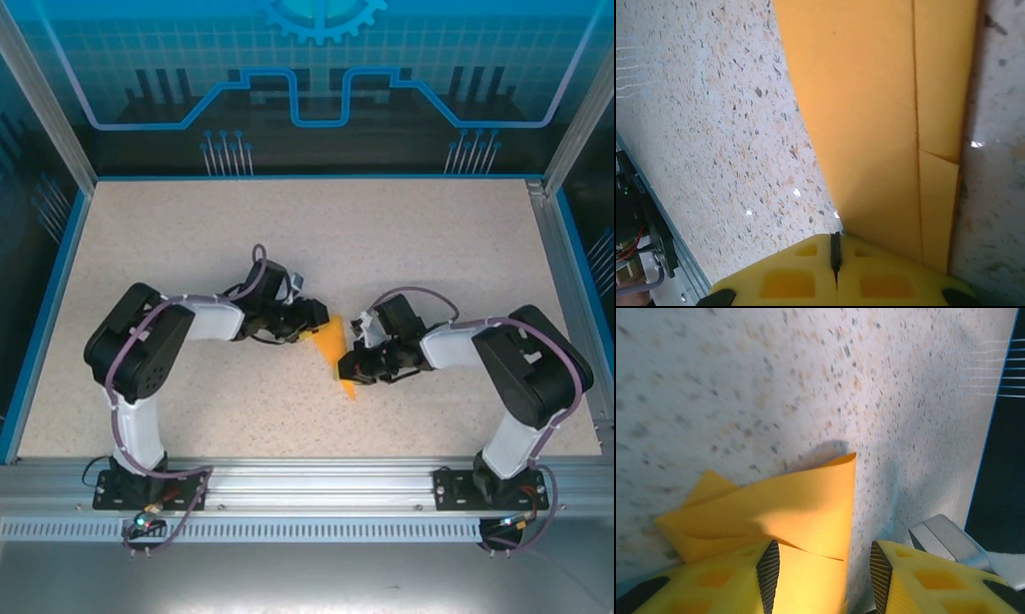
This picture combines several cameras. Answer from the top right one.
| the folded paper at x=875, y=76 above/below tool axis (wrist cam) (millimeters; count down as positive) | -53 |
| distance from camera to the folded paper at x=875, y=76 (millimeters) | 65 |
